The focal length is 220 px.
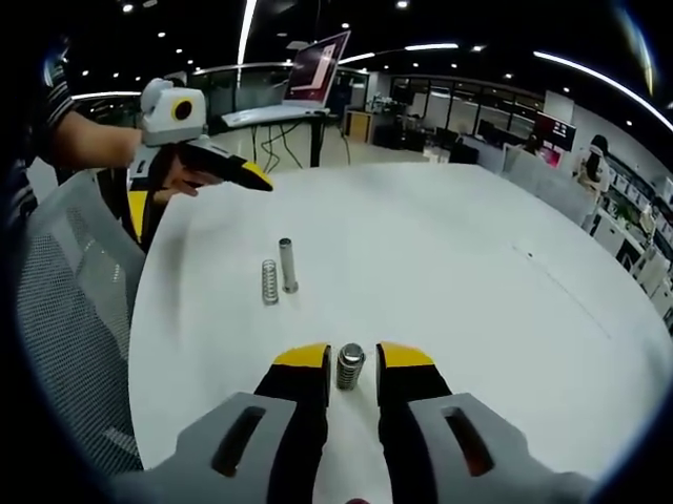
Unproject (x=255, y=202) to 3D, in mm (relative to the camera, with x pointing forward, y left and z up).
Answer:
(380, 165, 86)

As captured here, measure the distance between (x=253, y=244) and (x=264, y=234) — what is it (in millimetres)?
25

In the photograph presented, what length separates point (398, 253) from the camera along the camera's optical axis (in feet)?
0.942

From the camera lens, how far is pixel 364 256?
27.7cm

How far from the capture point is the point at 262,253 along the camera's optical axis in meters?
0.265

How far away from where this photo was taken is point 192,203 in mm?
371

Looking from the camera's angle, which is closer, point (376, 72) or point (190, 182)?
point (190, 182)

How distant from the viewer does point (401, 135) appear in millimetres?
4303

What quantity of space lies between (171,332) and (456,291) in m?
0.311

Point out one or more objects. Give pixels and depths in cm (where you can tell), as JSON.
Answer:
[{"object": "mesh chair", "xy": [63, 315]}, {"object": "spring", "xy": [349, 365], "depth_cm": 11.5}]

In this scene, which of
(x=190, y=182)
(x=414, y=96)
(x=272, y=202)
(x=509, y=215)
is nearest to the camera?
(x=190, y=182)

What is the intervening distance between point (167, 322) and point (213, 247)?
0.129 metres

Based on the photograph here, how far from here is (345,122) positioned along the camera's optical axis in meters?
4.533

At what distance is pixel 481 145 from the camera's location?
10.740 ft

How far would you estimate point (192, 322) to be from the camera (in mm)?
171

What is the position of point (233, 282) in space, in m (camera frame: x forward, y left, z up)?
(0.220, 0.121, -0.038)

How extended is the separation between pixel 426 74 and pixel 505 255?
5780 mm

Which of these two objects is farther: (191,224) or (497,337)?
(191,224)
